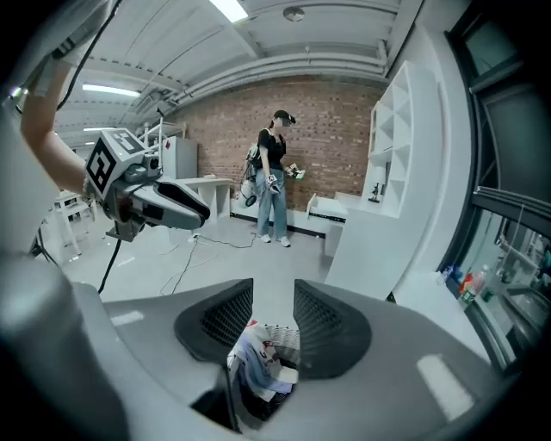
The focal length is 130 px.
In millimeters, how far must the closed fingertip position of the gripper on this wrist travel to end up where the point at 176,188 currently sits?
190

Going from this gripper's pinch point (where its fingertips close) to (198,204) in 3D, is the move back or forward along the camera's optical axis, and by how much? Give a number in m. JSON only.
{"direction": "forward", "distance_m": 0.080}

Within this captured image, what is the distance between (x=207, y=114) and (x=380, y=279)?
3575 mm

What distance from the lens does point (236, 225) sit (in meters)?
2.127

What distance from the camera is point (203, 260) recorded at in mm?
1224

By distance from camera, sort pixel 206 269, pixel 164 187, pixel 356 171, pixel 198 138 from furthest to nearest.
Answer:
pixel 198 138 > pixel 356 171 > pixel 206 269 > pixel 164 187

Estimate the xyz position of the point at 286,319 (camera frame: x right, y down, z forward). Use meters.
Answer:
(0.092, 0.712, 0.742)

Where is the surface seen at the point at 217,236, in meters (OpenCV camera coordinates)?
(-0.770, 0.302, 1.729)

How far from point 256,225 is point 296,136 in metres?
1.535

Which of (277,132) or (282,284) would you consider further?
(277,132)

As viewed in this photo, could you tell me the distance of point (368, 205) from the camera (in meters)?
0.949

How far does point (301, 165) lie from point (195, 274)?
1.849 meters

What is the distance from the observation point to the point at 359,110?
1.276m

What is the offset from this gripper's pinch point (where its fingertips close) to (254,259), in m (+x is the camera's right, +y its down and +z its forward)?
(-0.188, 0.427, 1.241)

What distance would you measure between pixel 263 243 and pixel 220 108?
8.383ft

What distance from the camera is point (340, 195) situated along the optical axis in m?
1.425

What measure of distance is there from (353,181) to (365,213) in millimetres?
1110

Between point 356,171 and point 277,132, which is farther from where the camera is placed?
point 356,171

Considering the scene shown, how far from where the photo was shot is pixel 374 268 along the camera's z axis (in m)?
0.770

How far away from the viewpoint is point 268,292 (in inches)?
37.92

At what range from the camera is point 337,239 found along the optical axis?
55.52 inches

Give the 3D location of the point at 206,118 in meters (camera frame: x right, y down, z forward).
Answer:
(-1.361, -1.977, 2.150)

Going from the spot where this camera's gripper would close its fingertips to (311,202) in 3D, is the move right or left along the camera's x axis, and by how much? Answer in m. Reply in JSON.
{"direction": "right", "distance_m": 0.291}

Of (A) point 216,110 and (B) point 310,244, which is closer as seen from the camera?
(B) point 310,244

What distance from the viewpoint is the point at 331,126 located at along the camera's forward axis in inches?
58.51

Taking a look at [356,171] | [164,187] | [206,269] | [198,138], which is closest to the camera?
[164,187]

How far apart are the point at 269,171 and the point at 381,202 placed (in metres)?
1.275
